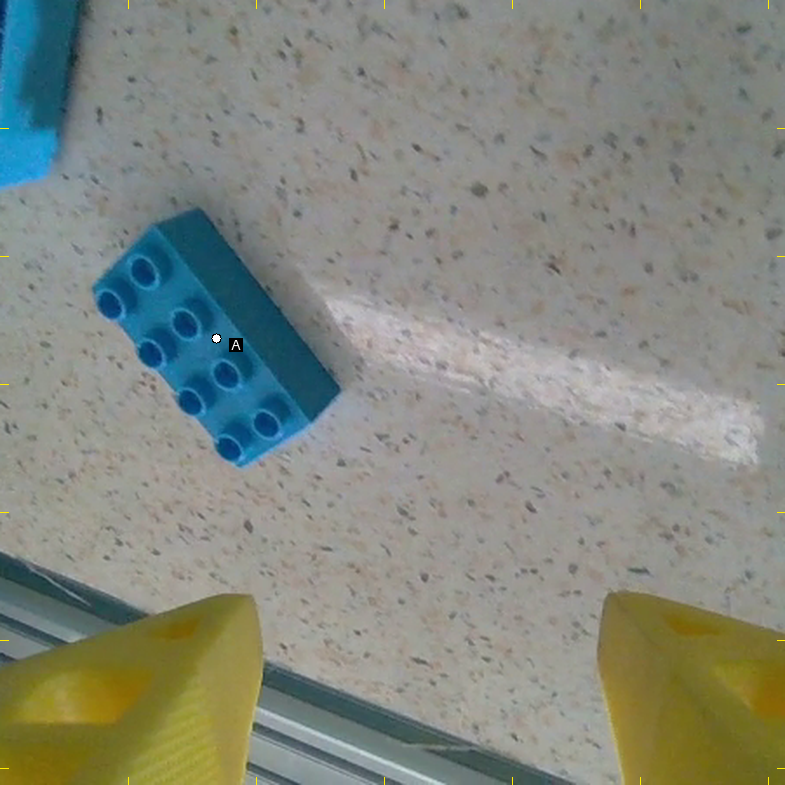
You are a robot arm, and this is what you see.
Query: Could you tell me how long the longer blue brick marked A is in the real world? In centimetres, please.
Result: 6.2 centimetres.
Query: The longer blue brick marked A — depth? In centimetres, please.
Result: 17.3 centimetres.
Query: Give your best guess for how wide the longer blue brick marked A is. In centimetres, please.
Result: 3.6 centimetres.
